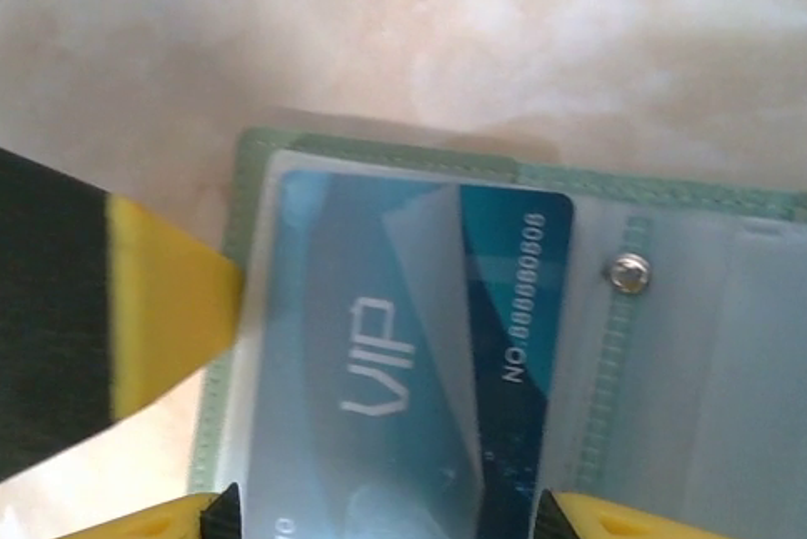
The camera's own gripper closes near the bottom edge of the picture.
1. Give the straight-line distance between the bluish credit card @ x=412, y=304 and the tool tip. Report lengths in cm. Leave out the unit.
3.8
